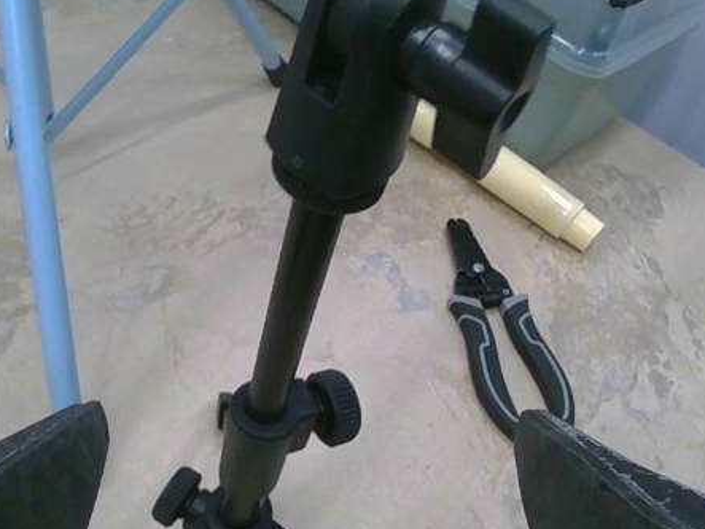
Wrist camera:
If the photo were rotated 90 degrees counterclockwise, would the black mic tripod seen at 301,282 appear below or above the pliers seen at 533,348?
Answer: below
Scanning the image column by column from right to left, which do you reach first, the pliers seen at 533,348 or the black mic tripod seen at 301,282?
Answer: the pliers
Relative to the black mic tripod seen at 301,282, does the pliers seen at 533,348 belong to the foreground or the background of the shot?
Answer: the background
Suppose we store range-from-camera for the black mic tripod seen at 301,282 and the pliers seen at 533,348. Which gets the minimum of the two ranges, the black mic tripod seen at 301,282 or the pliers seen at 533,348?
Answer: the black mic tripod
